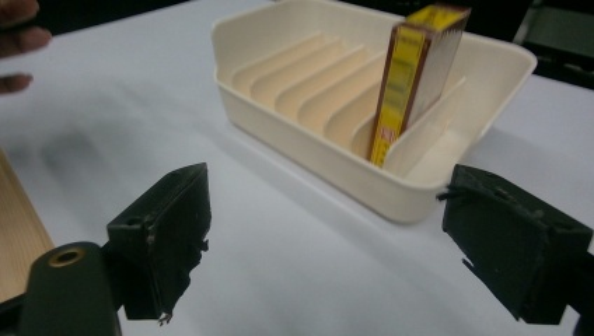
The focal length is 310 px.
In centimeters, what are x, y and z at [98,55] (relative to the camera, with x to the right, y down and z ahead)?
(-28.9, -16.4, 44.2)

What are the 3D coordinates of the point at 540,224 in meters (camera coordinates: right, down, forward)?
(0.050, 0.012, 0.062)

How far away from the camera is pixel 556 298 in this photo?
2.49 inches

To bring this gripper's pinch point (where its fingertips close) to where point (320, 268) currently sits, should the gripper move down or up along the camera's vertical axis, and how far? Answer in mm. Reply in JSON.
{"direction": "down", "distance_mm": 60}

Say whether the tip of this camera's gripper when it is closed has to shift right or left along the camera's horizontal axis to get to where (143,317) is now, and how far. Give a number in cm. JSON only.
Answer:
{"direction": "left", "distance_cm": 4.3}

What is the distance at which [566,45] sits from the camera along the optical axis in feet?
4.381

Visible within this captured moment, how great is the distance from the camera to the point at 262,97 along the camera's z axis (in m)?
0.264

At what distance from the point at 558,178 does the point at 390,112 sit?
17.4cm

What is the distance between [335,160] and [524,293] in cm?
15.9

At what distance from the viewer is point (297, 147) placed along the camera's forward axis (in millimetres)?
246

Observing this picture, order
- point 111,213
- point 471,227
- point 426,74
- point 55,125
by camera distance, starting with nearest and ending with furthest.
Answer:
1. point 471,227
2. point 426,74
3. point 111,213
4. point 55,125

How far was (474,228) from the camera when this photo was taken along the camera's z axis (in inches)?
3.15

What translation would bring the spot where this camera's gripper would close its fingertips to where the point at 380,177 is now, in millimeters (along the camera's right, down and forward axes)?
(45, 0, 83)

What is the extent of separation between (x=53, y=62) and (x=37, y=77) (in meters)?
0.043

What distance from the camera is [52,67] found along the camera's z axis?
41.5cm

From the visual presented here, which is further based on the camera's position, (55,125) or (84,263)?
(55,125)

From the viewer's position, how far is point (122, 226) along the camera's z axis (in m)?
0.061

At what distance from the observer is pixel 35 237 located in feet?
0.719

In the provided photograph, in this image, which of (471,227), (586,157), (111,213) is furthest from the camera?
(586,157)

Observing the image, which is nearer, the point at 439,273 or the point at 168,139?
the point at 439,273

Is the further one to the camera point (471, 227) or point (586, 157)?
point (586, 157)

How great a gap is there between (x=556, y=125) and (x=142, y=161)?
40.9cm

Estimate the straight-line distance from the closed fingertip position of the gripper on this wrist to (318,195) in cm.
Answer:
13.4

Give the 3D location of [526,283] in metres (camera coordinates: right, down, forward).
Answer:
(0.049, 0.025, 0.065)

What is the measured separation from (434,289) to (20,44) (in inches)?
12.76

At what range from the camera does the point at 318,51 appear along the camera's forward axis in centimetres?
29.5

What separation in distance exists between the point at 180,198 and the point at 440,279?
0.182m
